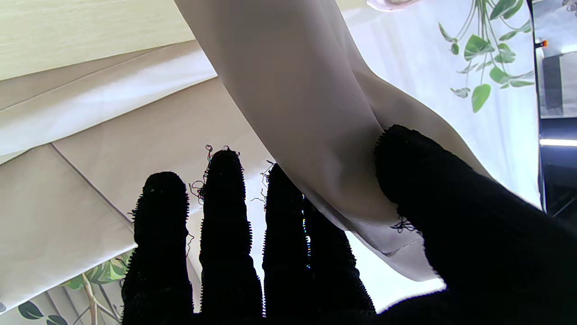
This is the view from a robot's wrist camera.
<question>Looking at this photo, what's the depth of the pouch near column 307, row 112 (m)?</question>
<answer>Approximately 0.096 m</answer>
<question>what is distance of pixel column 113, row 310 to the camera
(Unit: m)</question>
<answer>Approximately 0.416 m</answer>
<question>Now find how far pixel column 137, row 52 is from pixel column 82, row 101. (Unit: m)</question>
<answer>Approximately 0.120 m</answer>
